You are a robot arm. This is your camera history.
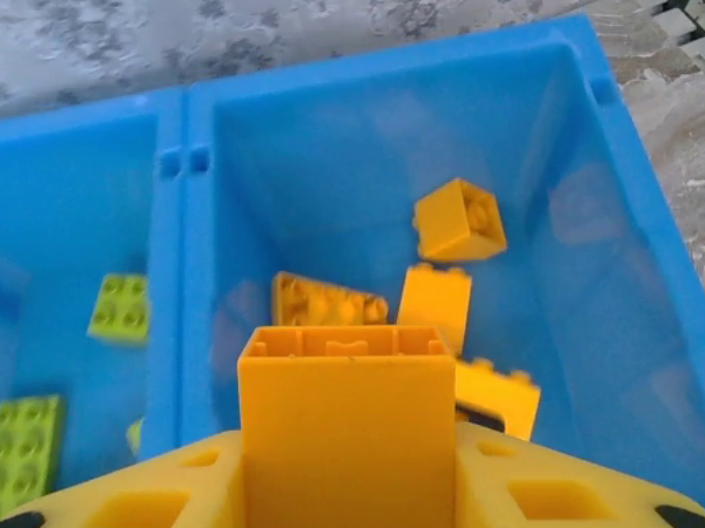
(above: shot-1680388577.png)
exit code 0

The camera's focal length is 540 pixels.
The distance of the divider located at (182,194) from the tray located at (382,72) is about 3 inches.
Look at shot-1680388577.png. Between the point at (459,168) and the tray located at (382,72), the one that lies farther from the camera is the point at (459,168).
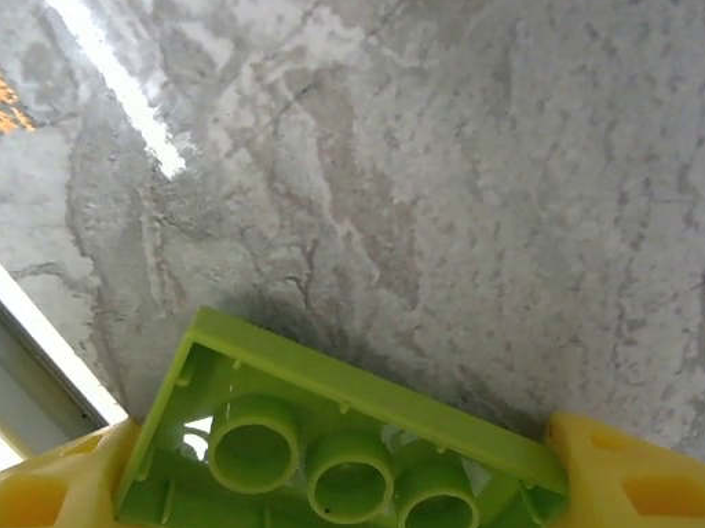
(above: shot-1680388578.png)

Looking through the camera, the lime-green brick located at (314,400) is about 3 inches away.
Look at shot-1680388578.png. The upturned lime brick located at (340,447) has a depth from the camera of 3 inches.
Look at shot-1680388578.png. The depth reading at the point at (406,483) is 3 inches.
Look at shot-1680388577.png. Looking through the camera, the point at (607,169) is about 7 inches away.
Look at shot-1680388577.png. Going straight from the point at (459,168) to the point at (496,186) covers 1 inch.
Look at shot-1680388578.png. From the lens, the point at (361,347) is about 3 inches away.
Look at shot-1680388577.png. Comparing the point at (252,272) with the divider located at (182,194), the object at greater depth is the point at (252,272).
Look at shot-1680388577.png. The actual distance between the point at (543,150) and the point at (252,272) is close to 5 inches.
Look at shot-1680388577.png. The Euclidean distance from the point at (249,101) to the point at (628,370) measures 6 inches.
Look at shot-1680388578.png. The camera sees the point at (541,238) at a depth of 3 inches.
